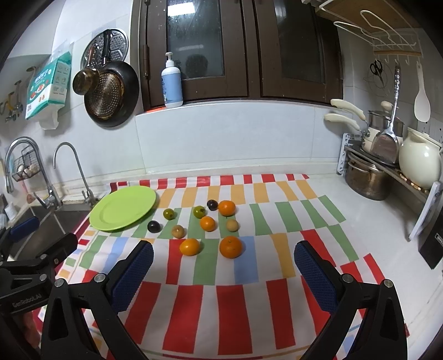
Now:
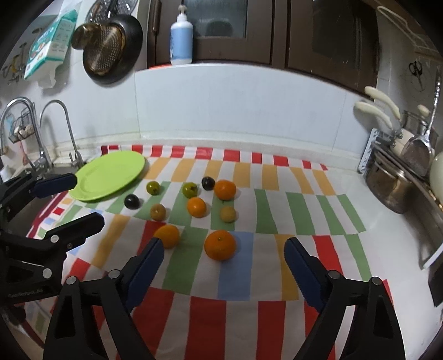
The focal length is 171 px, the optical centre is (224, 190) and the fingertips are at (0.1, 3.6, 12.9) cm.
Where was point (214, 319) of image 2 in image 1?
[236, 299]
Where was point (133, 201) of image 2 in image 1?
[155, 226]
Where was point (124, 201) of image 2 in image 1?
[147, 226]
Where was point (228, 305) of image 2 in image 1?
[244, 287]
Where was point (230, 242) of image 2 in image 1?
[238, 243]
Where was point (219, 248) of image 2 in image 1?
[231, 248]
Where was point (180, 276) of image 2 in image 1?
[205, 273]
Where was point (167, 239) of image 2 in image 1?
[190, 249]
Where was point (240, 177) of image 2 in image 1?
[236, 196]
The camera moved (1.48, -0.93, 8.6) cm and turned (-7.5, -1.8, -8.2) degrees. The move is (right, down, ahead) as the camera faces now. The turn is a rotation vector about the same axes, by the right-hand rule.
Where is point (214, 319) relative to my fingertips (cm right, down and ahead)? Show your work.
Match in image 1: (236, 299)
Lens distortion: too large to triangulate
Depth by eye ≈ 14.7 cm
Right of the camera ≈ -1.1 cm
Down from the camera ≈ 14.1 cm
Offset = (right, down, depth) − fingertips = (-1.1, 14.1, 14.7) − (0.1, 3.6, 12.9) = (-1.2, 10.5, 1.8) cm
Would the fingertips close on that exact spot? no
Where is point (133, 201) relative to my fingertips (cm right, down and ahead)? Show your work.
Match in image 1: (155, 226)
Lens distortion: too large to triangulate
Depth by eye ≈ 26.8 cm
Right of the camera ≈ -15.8 cm
Down from the camera ≈ 1.8 cm
Offset = (right, down, depth) − fingertips = (-15.8, 1.8, 26.8) − (0.1, 3.6, 12.9) = (-15.9, -1.8, 13.9) cm
Would the fingertips close on that exact spot? no
